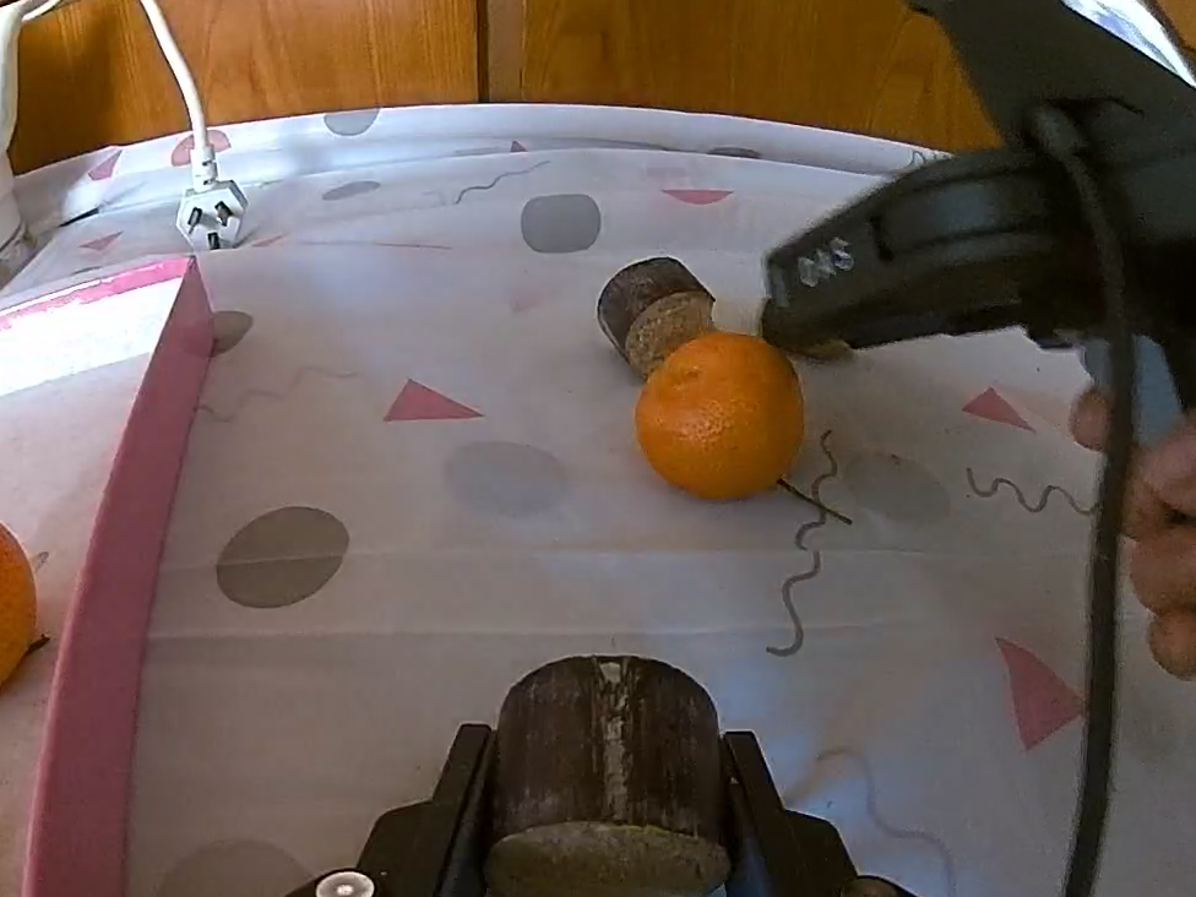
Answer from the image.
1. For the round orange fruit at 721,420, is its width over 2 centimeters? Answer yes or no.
Yes
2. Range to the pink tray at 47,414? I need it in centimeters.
Approximately 18.8 centimeters
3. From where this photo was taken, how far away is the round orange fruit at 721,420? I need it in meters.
Approximately 0.162 meters
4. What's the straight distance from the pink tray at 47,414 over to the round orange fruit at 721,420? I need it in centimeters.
Approximately 20.4 centimeters
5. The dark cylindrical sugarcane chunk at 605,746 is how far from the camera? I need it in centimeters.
Approximately 9.4 centimeters
